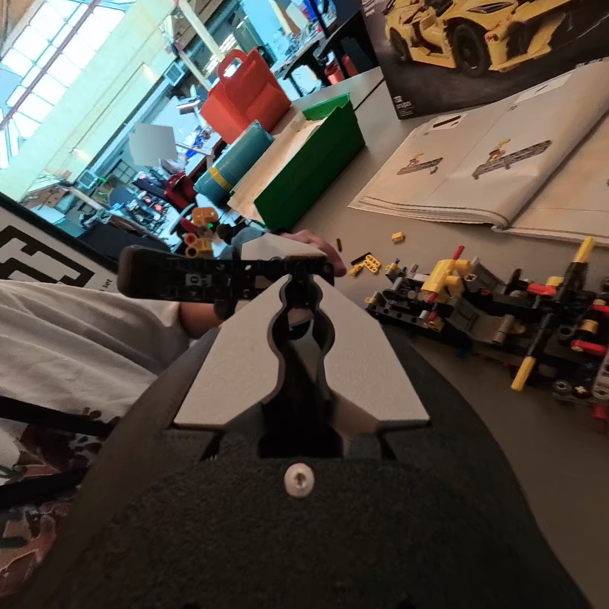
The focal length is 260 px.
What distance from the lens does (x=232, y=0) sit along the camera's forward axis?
4649 millimetres

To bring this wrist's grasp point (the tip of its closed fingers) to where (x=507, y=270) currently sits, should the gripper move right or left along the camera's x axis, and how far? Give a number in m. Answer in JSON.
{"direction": "right", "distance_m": 0.190}

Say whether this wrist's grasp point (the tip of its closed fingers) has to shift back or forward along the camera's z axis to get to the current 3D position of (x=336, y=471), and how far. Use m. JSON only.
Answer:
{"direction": "back", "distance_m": 0.101}

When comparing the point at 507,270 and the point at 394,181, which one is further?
the point at 394,181

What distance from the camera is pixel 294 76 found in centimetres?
383.4

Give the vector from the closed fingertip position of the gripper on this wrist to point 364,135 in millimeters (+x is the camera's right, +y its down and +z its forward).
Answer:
(139, -374, 435)

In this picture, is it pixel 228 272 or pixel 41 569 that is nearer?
pixel 41 569

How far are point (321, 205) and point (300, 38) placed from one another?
12.304 feet

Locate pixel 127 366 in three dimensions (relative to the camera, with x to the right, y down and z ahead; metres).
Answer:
(-0.236, 0.083, 0.342)

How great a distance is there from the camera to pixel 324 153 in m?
0.518

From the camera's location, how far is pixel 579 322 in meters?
0.167

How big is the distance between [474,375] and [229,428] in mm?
218

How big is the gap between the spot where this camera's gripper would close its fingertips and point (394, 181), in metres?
0.356

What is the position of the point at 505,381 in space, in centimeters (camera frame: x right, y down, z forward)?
(15.4, 5.9, 19.6)

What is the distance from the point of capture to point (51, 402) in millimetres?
242

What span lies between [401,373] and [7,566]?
278mm

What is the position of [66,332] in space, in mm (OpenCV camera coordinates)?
(-285, 33, 306)

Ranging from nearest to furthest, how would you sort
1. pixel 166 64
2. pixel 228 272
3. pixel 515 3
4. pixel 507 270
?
1. pixel 228 272
2. pixel 507 270
3. pixel 515 3
4. pixel 166 64

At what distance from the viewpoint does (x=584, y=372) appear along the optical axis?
0.153 m

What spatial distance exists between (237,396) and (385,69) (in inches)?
24.04

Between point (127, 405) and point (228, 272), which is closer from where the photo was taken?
point (228, 272)

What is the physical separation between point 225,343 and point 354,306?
5.3 centimetres

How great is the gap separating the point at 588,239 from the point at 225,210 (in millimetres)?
1037

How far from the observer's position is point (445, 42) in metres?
0.358

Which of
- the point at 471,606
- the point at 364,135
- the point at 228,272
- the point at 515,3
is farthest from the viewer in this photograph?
the point at 364,135

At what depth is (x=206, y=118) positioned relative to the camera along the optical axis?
139.2 centimetres

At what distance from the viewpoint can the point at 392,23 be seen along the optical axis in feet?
1.279
